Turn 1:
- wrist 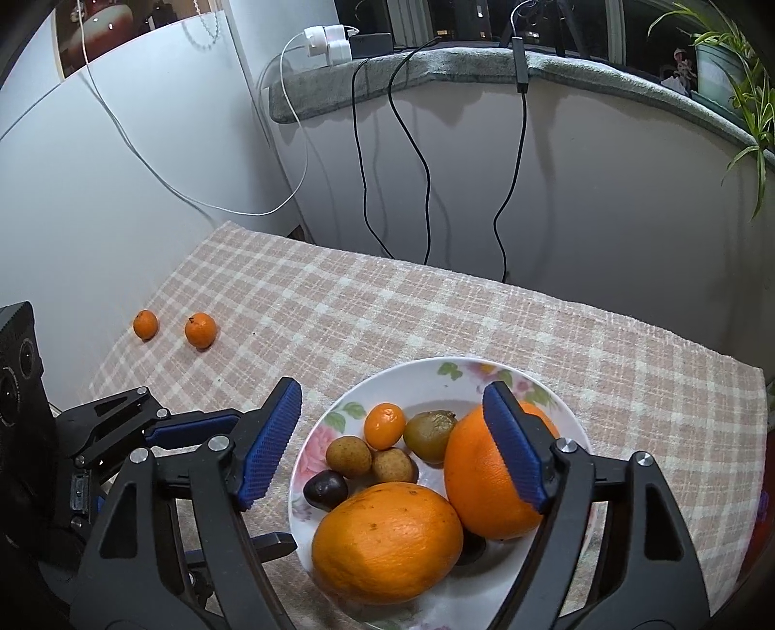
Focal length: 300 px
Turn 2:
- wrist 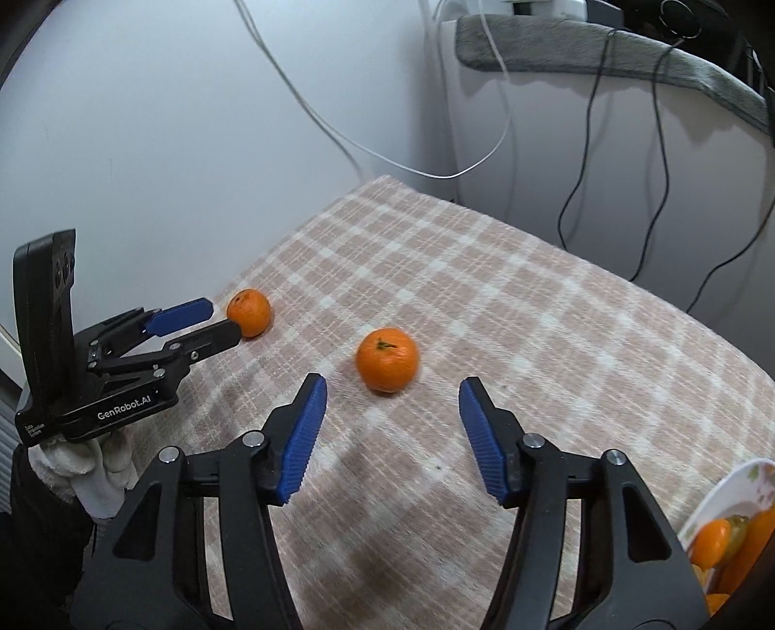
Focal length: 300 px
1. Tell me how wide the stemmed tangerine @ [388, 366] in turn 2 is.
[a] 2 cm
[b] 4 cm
[b] 4 cm
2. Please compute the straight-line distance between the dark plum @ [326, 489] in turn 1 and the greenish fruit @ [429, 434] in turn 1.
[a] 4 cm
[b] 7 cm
[b] 7 cm
